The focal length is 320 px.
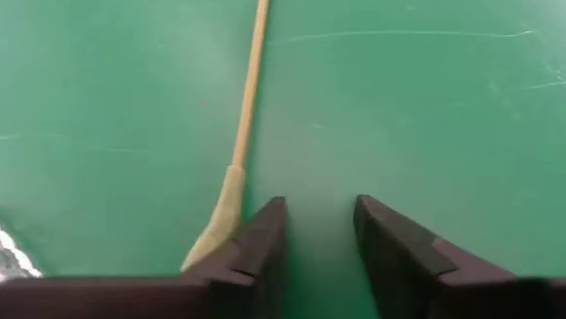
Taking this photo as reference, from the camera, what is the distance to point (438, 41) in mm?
131

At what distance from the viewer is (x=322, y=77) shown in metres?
0.128

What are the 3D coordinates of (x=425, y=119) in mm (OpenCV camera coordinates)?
(55, -16, 121)

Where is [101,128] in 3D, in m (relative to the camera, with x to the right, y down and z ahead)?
(-0.071, -0.012, 0.124)

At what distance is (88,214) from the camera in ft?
0.376

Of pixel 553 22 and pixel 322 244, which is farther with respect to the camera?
pixel 553 22

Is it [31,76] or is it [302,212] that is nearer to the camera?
[302,212]

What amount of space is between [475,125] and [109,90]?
14.5cm

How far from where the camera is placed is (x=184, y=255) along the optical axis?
0.357 ft

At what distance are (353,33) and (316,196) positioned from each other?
0.235 ft

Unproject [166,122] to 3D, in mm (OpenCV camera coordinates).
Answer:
(-45, -15, 124)

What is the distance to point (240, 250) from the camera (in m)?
0.069

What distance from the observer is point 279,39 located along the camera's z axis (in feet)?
0.436

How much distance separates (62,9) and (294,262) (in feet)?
0.488

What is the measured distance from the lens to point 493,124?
11.9 centimetres

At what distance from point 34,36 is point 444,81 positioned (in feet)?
0.573

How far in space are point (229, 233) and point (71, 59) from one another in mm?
101

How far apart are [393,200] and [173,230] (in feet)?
0.257

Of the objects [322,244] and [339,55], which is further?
[339,55]

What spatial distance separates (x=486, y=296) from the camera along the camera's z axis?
4.7 cm

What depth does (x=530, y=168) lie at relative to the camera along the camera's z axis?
0.114 meters
